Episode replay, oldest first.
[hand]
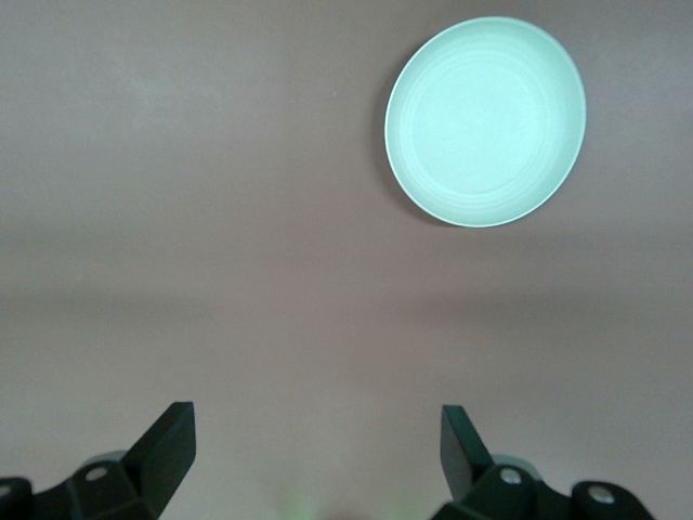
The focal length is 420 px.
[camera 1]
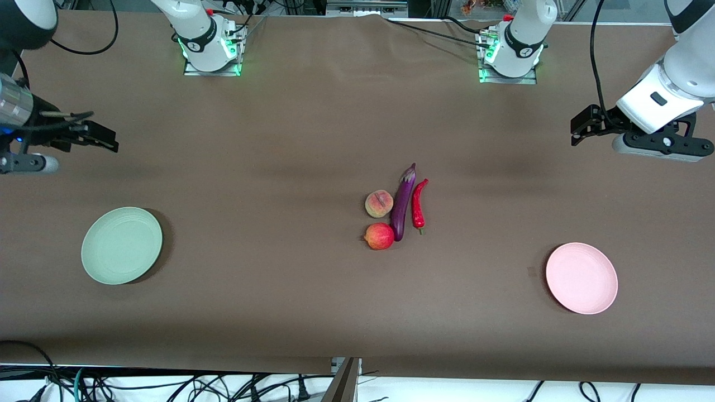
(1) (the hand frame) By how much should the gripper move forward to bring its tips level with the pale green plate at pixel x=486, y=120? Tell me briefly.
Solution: Something like 34.0 cm.
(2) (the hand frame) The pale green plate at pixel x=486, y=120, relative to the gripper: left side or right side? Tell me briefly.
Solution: Right!
